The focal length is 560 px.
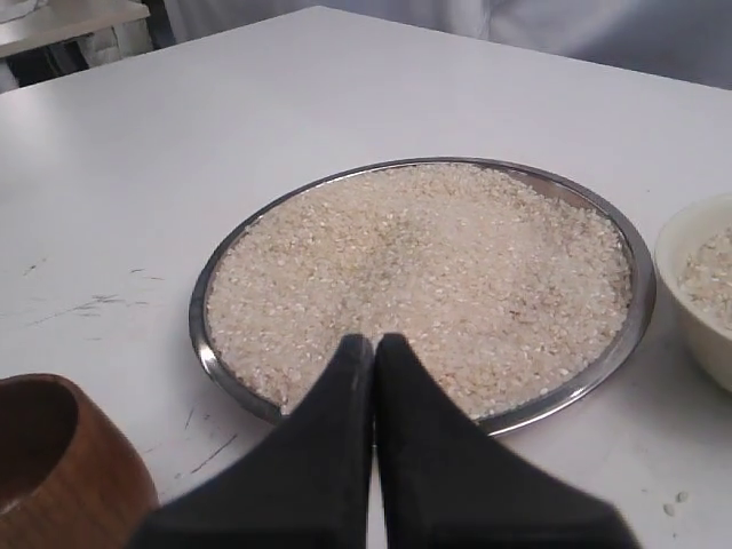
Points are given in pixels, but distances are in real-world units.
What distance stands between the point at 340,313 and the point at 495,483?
0.756ft

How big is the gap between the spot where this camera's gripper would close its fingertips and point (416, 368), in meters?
0.025

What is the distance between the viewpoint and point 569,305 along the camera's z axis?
265 millimetres

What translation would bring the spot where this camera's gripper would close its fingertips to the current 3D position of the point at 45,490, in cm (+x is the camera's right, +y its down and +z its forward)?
(-9.3, 3.5, 4.3)

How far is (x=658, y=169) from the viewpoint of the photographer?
411mm

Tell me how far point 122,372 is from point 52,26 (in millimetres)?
1328

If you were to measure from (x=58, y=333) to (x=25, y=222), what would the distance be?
177 millimetres

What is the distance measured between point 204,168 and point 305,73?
0.828 feet

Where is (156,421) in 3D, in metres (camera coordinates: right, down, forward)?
(-0.104, 0.085, 0.281)

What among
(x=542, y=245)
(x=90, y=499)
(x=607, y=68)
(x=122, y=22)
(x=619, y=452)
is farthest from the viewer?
(x=122, y=22)

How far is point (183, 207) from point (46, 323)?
0.141 metres

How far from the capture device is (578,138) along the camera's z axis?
0.468 meters

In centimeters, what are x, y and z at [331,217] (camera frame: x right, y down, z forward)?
(-2.2, -2.1, 36.2)

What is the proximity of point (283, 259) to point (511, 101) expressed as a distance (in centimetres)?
32.7

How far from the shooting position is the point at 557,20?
79.8 cm

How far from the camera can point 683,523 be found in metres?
0.208

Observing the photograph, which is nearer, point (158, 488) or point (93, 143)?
point (158, 488)

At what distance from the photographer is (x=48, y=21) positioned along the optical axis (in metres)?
1.409

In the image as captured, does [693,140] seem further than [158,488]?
Yes

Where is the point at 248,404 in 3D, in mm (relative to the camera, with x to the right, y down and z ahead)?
(-48, 64, 234)

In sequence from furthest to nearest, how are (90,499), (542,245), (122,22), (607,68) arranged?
(122,22), (607,68), (542,245), (90,499)

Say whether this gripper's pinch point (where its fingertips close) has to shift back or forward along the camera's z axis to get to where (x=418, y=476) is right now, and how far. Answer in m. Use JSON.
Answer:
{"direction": "back", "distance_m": 0.055}

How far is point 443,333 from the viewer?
270 mm

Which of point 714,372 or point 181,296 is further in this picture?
point 181,296

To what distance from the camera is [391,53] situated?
0.732 m

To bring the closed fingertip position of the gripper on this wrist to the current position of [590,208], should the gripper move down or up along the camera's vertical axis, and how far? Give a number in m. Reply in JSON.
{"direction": "up", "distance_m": 0.057}

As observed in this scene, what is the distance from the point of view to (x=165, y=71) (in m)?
0.799
